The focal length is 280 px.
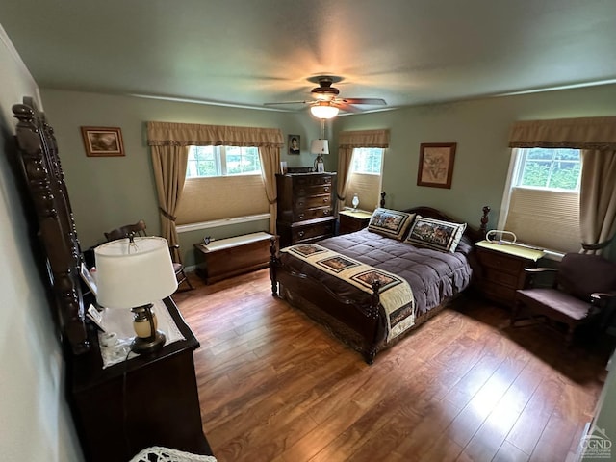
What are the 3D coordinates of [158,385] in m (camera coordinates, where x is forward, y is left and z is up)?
(1.32, 0.70, -0.73)

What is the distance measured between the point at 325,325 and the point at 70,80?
3.38 meters

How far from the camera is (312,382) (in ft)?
7.51

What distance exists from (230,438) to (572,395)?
2586 mm

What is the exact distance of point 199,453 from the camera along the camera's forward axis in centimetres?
147

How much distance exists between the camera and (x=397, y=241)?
12.7 ft

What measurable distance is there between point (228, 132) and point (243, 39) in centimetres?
261

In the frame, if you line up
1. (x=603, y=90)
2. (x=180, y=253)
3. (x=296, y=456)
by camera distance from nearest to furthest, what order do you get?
(x=296, y=456) < (x=603, y=90) < (x=180, y=253)

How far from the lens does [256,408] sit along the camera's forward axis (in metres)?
2.07

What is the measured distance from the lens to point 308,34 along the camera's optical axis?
1.52 meters

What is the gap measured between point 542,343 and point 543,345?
29 mm

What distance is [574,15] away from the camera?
1258mm

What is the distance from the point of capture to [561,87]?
106 inches

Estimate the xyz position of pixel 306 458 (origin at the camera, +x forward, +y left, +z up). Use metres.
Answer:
(1.74, 0.01, -1.42)

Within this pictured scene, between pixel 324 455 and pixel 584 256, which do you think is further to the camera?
pixel 584 256

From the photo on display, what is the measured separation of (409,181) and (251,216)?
2592 mm

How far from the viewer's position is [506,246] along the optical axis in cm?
328

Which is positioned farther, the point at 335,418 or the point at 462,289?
the point at 462,289

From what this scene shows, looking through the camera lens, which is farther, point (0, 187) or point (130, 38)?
point (130, 38)

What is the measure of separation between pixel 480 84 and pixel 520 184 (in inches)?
53.1

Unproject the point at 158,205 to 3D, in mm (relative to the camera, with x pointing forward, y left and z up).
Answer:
(3795, 2031, 346)

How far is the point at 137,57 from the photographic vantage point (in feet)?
6.34

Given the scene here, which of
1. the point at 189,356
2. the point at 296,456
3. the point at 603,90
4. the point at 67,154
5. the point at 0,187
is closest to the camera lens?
the point at 0,187
